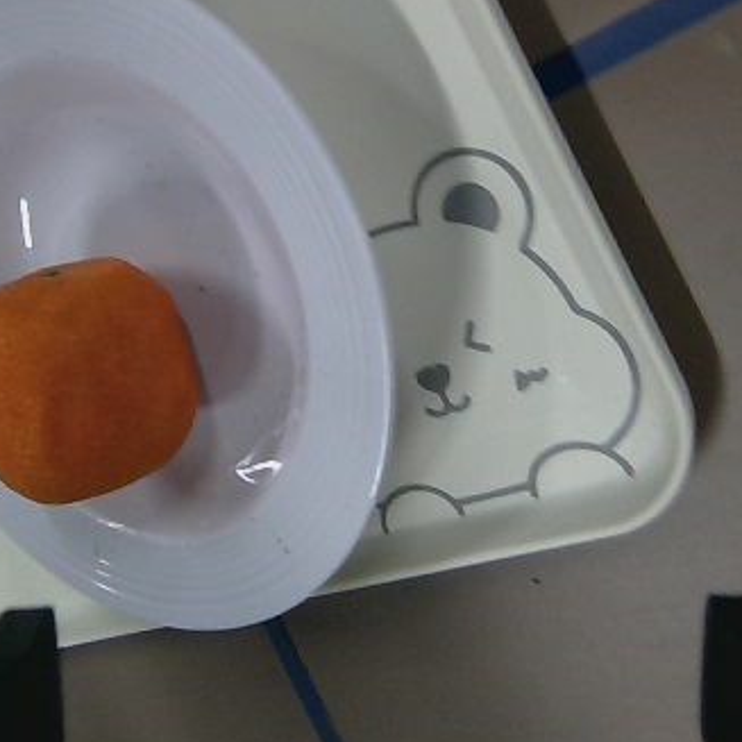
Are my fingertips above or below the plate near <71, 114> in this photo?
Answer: below
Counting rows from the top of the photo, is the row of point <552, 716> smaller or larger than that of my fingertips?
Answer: larger
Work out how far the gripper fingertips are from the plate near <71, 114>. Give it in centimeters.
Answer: 21.0
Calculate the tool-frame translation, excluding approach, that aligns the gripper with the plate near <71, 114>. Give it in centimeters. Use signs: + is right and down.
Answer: -8.2, -8.3
